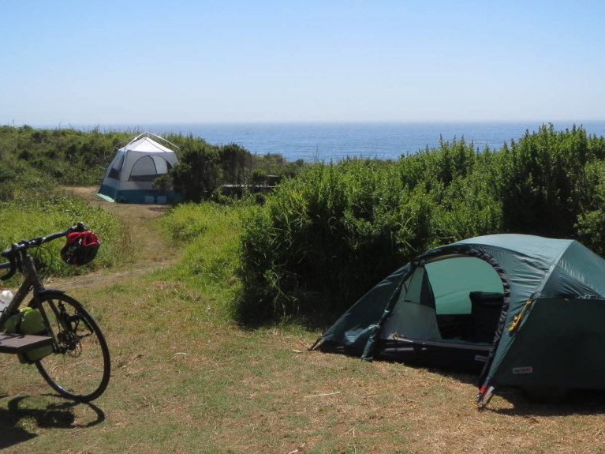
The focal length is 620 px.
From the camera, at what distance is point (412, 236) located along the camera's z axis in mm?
7699

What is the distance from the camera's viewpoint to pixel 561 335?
5152mm

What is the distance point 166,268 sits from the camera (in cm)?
1049

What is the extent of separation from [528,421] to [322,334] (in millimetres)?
3006

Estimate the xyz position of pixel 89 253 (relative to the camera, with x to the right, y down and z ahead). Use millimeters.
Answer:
(-1646, 201, 4767)

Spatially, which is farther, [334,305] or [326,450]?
[334,305]

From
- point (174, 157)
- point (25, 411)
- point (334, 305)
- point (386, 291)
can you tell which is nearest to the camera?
point (25, 411)

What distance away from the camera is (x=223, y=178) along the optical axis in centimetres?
1967

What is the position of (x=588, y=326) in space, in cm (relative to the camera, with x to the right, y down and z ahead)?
(239, 83, 514)

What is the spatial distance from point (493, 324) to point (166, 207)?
14483mm

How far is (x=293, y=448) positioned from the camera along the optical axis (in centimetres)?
397

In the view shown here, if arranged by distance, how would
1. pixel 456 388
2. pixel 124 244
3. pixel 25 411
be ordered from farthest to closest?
pixel 124 244, pixel 456 388, pixel 25 411

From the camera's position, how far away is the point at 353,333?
654 cm

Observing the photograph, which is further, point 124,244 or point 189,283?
point 124,244

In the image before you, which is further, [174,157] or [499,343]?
[174,157]

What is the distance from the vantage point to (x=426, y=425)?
4319mm

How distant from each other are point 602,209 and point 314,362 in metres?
4.43

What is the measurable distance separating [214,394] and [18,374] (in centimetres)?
182

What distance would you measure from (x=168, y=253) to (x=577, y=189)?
7.97m

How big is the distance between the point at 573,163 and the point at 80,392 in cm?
734

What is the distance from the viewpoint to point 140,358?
6.11m

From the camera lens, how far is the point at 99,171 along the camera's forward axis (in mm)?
25236

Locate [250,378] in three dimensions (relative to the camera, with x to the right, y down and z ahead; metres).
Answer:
(-0.47, 1.37, 5.59)
